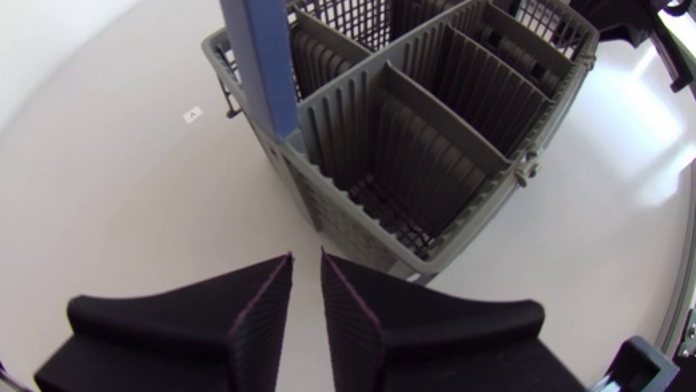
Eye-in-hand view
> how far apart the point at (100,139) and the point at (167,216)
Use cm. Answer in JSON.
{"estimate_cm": 15.5}
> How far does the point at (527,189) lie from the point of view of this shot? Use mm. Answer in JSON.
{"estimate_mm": 220}
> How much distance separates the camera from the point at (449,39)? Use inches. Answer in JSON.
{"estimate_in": 5.6}
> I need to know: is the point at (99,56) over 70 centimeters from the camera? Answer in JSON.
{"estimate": false}
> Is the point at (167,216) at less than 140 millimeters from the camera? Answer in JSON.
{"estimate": false}
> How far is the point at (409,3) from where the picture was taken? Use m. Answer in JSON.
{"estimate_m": 0.187}
